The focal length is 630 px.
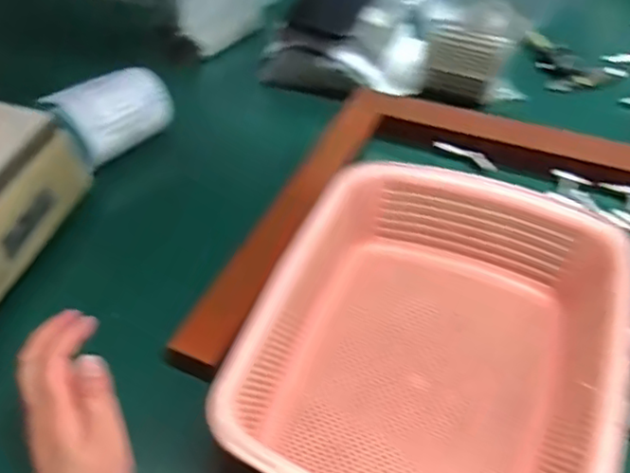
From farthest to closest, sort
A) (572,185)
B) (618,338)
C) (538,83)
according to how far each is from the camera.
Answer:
(538,83) > (572,185) > (618,338)

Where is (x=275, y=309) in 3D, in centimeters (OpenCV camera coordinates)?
(-2.7, 4.9, 41.9)

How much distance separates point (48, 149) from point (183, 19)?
343 millimetres

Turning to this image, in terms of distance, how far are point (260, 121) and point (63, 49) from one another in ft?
1.013

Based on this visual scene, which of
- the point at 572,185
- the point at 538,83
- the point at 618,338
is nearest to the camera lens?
the point at 618,338

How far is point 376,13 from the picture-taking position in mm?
823

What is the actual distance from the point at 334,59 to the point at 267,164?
0.142 m

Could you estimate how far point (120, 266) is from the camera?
2.240 feet

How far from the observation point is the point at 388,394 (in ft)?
1.520

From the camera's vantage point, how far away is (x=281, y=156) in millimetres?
815

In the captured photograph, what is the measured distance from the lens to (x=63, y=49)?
86.6 centimetres

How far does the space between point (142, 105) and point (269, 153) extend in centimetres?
19.8

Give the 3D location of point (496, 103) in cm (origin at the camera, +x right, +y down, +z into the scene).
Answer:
(19.9, -14.5, 77.6)

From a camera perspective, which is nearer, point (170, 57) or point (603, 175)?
point (603, 175)

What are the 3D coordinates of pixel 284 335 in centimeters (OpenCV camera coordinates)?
(-2.3, 7.5, 47.7)

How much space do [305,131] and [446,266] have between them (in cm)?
36.9

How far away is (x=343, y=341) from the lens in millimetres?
486

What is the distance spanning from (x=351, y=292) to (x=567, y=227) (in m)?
0.162

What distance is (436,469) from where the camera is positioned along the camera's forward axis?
425mm

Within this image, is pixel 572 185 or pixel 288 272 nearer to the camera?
pixel 288 272

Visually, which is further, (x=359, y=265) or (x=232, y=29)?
(x=232, y=29)

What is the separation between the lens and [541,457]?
426mm

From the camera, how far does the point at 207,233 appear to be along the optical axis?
2.495ft
